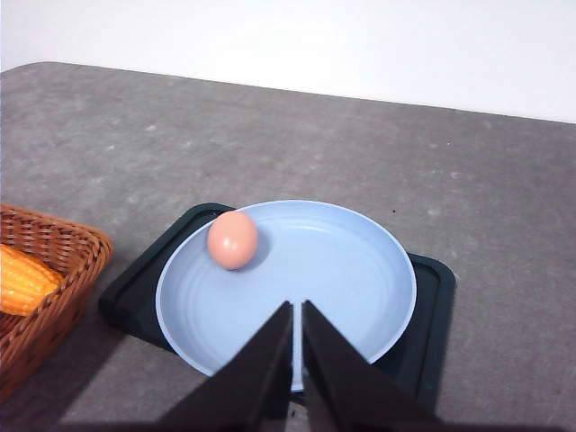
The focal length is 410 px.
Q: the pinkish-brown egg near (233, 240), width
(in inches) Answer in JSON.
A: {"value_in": 1.7}
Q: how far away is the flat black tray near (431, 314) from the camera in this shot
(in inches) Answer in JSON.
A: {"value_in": 12.6}
